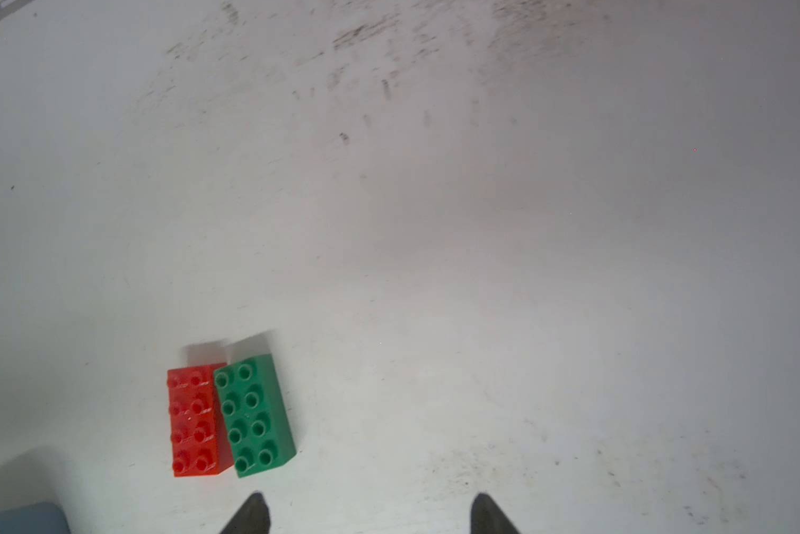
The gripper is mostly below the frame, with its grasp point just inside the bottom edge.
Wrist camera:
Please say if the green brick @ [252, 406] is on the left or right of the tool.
left

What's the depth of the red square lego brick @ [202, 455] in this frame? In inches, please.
about 8.7 in

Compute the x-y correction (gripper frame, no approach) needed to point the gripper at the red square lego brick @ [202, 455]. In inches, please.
left: 4.0 in; down: 3.3 in

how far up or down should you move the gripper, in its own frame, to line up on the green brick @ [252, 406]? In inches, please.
down: 2.1 in

